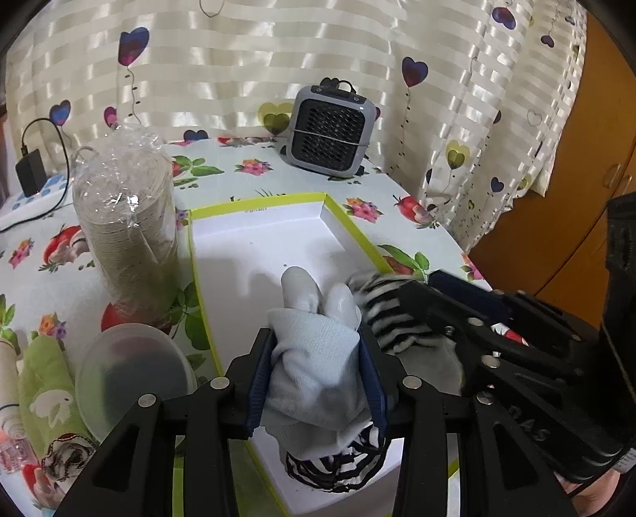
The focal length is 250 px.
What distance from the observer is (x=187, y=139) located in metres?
0.387

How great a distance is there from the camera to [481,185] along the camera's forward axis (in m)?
0.690

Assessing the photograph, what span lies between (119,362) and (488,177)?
92.0 cm

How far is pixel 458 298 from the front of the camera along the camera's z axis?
13.6 centimetres

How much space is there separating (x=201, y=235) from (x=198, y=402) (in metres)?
0.198

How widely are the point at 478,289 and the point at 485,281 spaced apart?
0.191m

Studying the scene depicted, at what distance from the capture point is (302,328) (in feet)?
0.332

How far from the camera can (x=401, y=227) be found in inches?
12.80

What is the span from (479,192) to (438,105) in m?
0.460

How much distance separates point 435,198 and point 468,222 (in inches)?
10.24

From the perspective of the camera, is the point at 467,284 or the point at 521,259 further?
the point at 521,259

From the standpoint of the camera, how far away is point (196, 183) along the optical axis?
304 mm

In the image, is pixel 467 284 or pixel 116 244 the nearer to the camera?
pixel 116 244

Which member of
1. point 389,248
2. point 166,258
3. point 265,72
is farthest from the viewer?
point 265,72

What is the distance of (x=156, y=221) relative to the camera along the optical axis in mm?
117

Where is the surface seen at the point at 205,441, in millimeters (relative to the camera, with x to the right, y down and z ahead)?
(-29, 47, 48)

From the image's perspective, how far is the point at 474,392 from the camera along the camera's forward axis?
0.223ft

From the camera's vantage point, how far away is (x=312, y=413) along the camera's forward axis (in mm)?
89

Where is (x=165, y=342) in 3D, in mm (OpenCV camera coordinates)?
(-76, 41, 103)

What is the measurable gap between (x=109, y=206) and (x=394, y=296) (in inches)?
6.84

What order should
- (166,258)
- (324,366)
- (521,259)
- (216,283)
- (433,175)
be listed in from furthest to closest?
(521,259), (433,175), (216,283), (166,258), (324,366)

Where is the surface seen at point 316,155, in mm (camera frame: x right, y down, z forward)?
(-1, -153, 354)

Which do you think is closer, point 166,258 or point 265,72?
point 166,258
